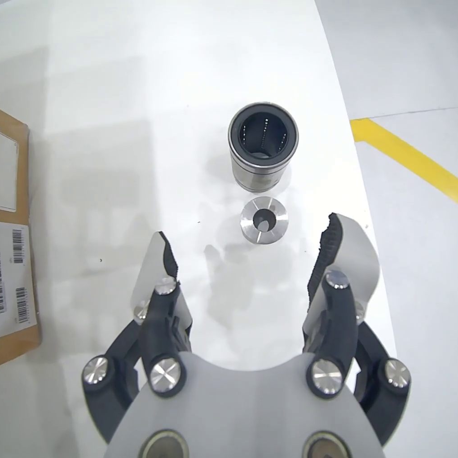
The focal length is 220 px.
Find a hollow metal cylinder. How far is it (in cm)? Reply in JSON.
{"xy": [262, 135], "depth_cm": 18.9}
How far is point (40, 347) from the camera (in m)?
0.199
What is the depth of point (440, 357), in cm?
77.5
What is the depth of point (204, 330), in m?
0.208
